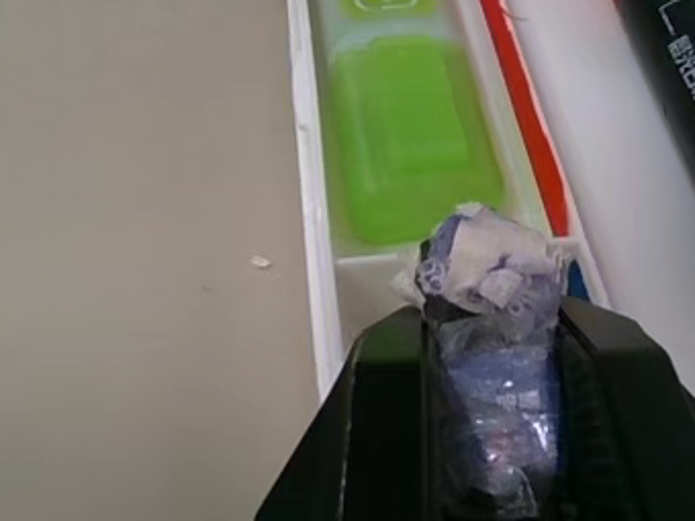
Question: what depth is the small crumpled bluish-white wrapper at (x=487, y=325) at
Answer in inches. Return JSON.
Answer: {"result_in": 3}

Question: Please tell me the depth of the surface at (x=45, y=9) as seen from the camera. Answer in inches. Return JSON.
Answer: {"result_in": 7}

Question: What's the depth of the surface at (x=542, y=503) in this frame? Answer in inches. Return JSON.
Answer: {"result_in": 3}

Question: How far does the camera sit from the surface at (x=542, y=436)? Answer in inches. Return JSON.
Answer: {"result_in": 3}

